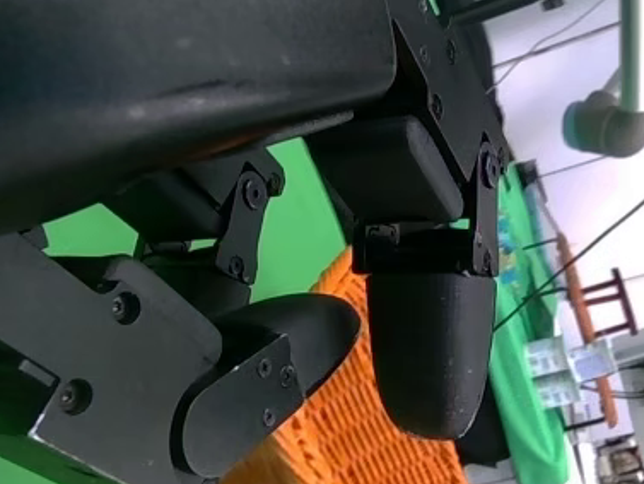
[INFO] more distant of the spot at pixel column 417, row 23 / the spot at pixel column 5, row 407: the spot at pixel column 417, row 23
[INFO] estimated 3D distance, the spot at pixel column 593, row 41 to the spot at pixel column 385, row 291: 177.3 cm
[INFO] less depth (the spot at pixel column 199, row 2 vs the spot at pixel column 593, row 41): the spot at pixel column 199, row 2
